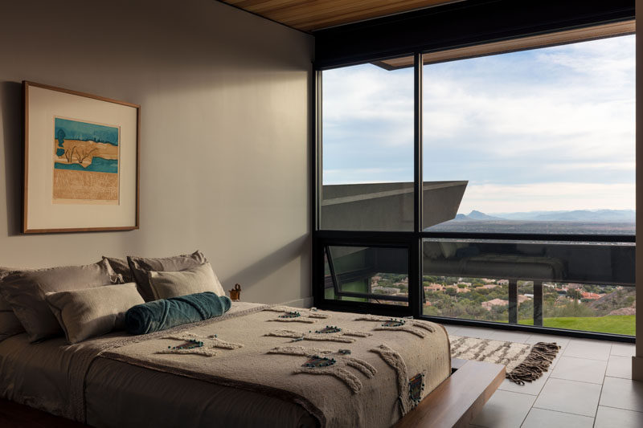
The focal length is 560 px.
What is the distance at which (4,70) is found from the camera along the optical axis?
11.3ft

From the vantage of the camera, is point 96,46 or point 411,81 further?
point 411,81

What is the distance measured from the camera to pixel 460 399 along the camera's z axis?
2.87 metres

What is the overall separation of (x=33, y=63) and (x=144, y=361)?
2245 mm

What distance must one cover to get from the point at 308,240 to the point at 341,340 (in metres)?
3.41

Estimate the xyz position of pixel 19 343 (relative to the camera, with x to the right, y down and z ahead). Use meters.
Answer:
(-1.57, 0.67, 2.92)

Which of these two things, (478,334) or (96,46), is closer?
(96,46)

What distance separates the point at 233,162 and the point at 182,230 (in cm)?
90

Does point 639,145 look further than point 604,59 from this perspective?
No

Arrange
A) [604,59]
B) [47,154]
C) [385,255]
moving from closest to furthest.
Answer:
[47,154]
[604,59]
[385,255]

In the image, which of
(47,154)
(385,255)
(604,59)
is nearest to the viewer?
(47,154)

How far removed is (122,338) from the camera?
9.44ft

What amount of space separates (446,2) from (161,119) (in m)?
2.83

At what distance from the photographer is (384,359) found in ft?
8.58

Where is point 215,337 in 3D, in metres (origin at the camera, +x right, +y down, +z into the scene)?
(-0.55, 0.64, 2.92)

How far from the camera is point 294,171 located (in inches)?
237

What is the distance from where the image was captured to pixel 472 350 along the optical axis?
4.41 meters

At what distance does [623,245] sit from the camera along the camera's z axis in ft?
15.8

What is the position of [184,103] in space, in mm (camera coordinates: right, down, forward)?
(-1162, -940, 4750)

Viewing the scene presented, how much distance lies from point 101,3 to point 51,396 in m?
2.79

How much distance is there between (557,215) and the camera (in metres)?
5.07

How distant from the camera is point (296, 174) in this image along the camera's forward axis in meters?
6.06

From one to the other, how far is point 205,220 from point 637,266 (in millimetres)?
3387
